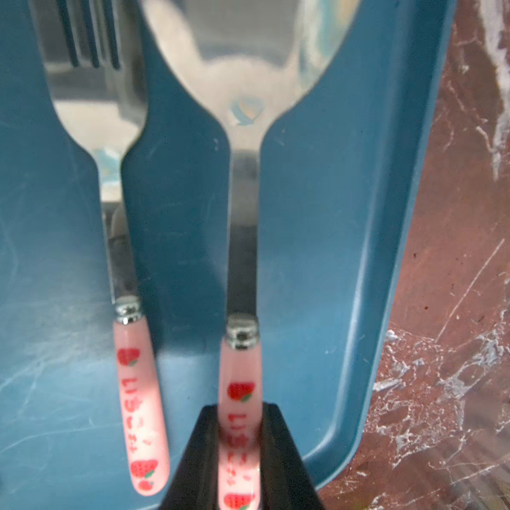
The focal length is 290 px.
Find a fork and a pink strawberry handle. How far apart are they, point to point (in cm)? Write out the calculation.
Fork: pixel (87, 32), depth ≈ 7.0 cm
Pink strawberry handle: pixel (141, 402), depth ≈ 10.0 cm
Gap in the image plane ≈ 10.0 cm
Depth gap = 10.0 - 7.0 = 3.0 cm
Straight-line distance = √(gap in the image plane² + depth gap²) = √(10.0² + 3.0²) = 10.4 cm
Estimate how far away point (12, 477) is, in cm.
11.2
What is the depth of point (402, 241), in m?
0.110
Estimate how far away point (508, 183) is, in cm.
13.4
